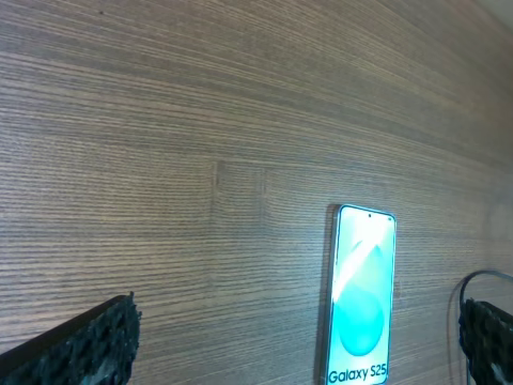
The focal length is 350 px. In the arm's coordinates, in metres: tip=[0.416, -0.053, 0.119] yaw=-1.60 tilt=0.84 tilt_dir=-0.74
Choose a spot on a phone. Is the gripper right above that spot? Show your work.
Phone: at (363, 235)
Where the gripper would land: (169, 277)
Offset right in the picture: about 0.154 m
Offset up in the picture: about 0.028 m
Picture right, in the arm's axes = (cos(yaw), sin(yaw)) = (cos(-1.60), sin(-1.60)) = (-0.029, -1.000)
Picture up, in the arm's axes = (-sin(yaw), cos(yaw)) = (1.000, -0.029)
Move = offset right * picture right + offset up * picture up = 0.154 * (-0.029, -1.000) + 0.028 * (1.000, -0.029) = (0.024, -0.155) m
New position = tip + move = (0.416, -0.053) + (0.024, -0.155) = (0.440, -0.208) m
Distance to move = sqrt(0.024^2 + (-0.155)^2) = 0.157 m
Lined up (within 0.02 m)? 0.157 >= 0.02, so no
